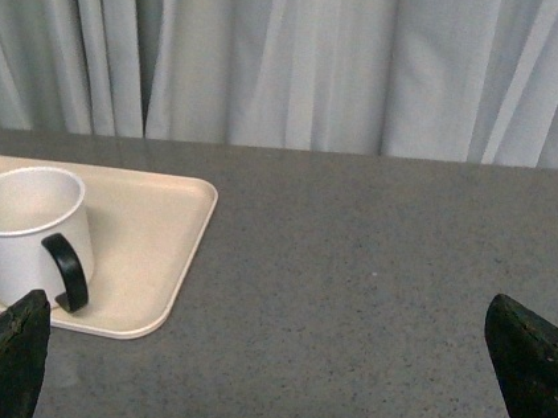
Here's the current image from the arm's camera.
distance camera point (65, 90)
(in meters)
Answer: 0.649
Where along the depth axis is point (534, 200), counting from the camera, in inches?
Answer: 23.4
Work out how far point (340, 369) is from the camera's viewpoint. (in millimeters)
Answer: 390
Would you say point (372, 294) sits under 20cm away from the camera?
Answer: No.
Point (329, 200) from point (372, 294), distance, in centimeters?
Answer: 14.7
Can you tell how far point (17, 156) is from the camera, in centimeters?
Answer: 62.7
